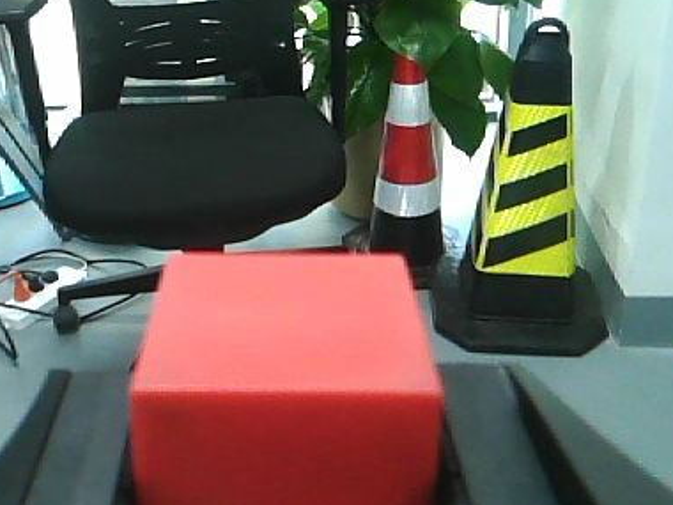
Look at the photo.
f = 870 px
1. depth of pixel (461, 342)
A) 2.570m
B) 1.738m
B
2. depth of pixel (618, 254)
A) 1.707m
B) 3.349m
A
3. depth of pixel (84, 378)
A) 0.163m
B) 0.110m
B
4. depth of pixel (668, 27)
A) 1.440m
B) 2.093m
A
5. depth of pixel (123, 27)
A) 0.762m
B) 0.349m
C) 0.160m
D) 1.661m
D
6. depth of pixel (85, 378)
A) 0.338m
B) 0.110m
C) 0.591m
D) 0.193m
B
